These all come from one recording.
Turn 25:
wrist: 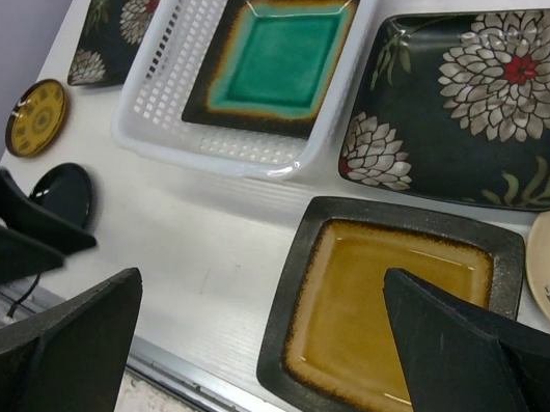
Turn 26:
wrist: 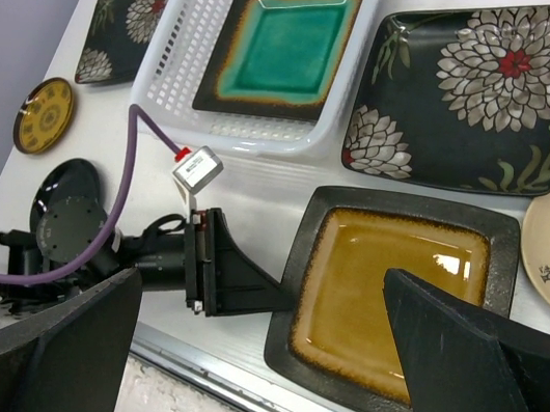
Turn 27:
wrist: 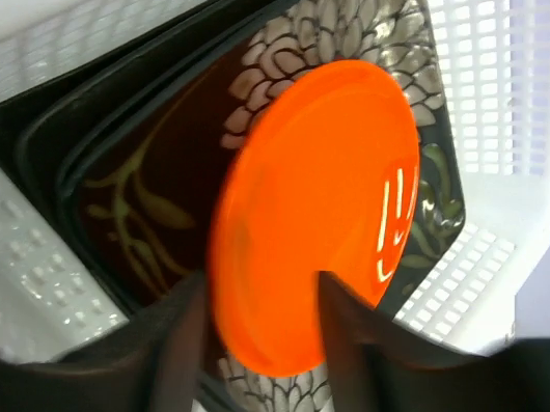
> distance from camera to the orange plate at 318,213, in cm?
18.3
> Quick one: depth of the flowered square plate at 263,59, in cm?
15.9
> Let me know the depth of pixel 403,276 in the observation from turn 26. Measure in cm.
13.3
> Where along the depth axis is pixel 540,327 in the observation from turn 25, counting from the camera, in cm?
31.6
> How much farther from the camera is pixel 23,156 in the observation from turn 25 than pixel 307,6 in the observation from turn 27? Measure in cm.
52.2
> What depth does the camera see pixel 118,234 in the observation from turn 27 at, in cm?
13.7
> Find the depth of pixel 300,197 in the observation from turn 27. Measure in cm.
17.4
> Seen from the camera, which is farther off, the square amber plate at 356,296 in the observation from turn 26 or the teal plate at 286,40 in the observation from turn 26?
teal plate
